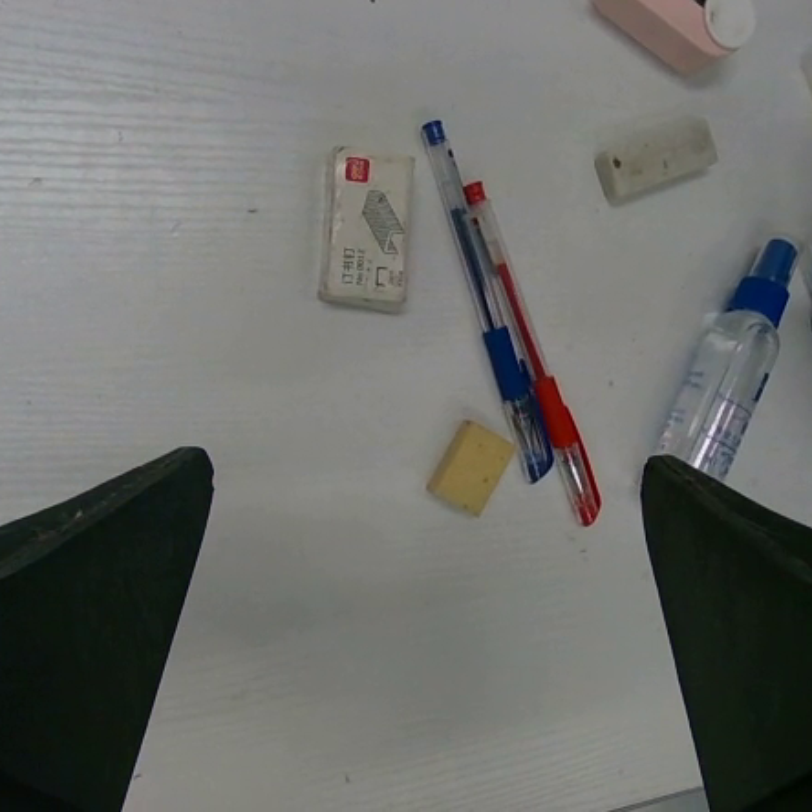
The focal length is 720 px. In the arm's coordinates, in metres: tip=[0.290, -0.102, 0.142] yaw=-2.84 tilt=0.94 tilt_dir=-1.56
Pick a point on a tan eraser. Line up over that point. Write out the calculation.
Tan eraser: pixel (474, 465)
Where the gripper would land: (310, 431)
Gap right in the picture ≈ 0.063 m
Gap up in the picture ≈ -0.013 m
Picture right, in the arm's axes = (cos(yaw), sin(yaw)) = (cos(-2.84), sin(-2.84)) = (-0.955, -0.297)
Picture up, in the arm's axes = (-sin(yaw), cos(yaw)) = (0.297, -0.955)
Move = gap right · picture right + gap up · picture up = 0.063 · (-0.955, -0.297) + (-0.013) · (0.297, -0.955) = (-0.064, -0.006) m
Target = tip + move = (0.290, -0.102) + (-0.064, -0.006) = (0.226, -0.108) m
Length of the move = √((-0.064)² + (-0.006)²) = 0.064 m
Lined up before the move (within 0.02 m)? 0.064 ≥ 0.02, so no
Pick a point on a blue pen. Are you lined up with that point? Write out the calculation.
Blue pen: pixel (514, 381)
Where the gripper would land: (310, 431)
Gap right in the picture ≈ 0.081 m
Gap up in the picture ≈ 0.020 m
Picture right, in the arm's axes = (cos(yaw), sin(yaw)) = (cos(-2.84), sin(-2.84)) = (-0.955, -0.297)
Picture up, in the arm's axes = (-sin(yaw), cos(yaw)) = (0.297, -0.955)
Move = gap right · picture right + gap up · picture up = 0.081 · (-0.955, -0.297) + 0.020 · (0.297, -0.955) = (-0.071, -0.043) m
Target = tip + move = (0.290, -0.102) + (-0.071, -0.043) = (0.219, -0.145) m
Length of the move = √((-0.071)² + (-0.043)²) = 0.083 m
Lined up (within 0.02 m)? 0.083 ≥ 0.02, so no
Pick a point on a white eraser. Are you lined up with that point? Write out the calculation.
White eraser: pixel (677, 149)
Where the gripper would land: (310, 431)
Gap right in the picture ≈ 0.153 m
Gap up in the picture ≈ 0.120 m
Picture right, in the arm's axes = (cos(yaw), sin(yaw)) = (cos(-2.84), sin(-2.84)) = (-0.955, -0.297)
Picture up, in the arm's axes = (-sin(yaw), cos(yaw)) = (0.297, -0.955)
Move = gap right · picture right + gap up · picture up = 0.153 · (-0.955, -0.297) + 0.120 · (0.297, -0.955) = (-0.110, -0.160) m
Target = tip + move = (0.290, -0.102) + (-0.110, -0.160) = (0.180, -0.262) m
Length of the move = √((-0.110)² + (-0.160)²) = 0.194 m
Lined up (within 0.02 m)? 0.194 ≥ 0.02, so no
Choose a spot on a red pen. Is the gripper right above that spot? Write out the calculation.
Red pen: pixel (575, 465)
Where the gripper would land: (310, 431)
Gap right in the picture ≈ 0.110 m
Gap up in the picture ≈ -0.015 m
Picture right, in the arm's axes = (cos(yaw), sin(yaw)) = (cos(-2.84), sin(-2.84)) = (-0.955, -0.297)
Picture up, in the arm's axes = (-sin(yaw), cos(yaw)) = (0.297, -0.955)
Move = gap right · picture right + gap up · picture up = 0.110 · (-0.955, -0.297) + (-0.015) · (0.297, -0.955) = (-0.110, -0.018) m
Target = tip + move = (0.290, -0.102) + (-0.110, -0.018) = (0.180, -0.120) m
Length of the move = √((-0.110)² + (-0.018)²) = 0.111 m
Lined up (within 0.02 m)? 0.111 ≥ 0.02, so no
